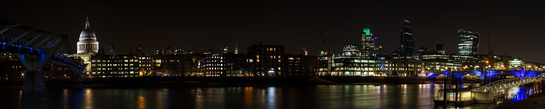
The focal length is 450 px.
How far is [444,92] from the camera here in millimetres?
58250

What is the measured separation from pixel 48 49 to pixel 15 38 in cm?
896

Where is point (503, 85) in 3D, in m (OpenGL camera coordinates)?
(34.93, -4.67, -68.12)

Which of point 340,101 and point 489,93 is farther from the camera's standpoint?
point 340,101

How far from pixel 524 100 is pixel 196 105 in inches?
1921

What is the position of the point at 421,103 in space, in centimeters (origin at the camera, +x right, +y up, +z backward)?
(2381, -778, -7188)

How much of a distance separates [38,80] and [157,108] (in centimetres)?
1698

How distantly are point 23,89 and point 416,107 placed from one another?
166 feet

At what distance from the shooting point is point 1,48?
44.5 m

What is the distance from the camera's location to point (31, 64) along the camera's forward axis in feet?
167

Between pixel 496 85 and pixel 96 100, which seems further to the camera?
pixel 96 100

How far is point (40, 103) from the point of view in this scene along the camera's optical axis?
51.7m

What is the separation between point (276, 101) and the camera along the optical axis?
77.6 meters

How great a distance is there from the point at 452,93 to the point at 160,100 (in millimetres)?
47110

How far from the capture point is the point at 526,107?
5719 cm

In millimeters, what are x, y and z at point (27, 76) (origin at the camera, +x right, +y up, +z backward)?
(-27415, -2501, -50406)

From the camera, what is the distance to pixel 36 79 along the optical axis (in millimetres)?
50781

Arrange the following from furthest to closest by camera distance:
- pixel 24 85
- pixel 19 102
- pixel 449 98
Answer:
pixel 19 102 → pixel 449 98 → pixel 24 85

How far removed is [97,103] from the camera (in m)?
71.8

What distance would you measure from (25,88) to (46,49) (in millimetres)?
5613

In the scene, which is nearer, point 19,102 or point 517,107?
point 517,107

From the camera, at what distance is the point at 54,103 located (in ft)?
233

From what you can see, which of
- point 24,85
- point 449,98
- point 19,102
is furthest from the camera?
point 19,102
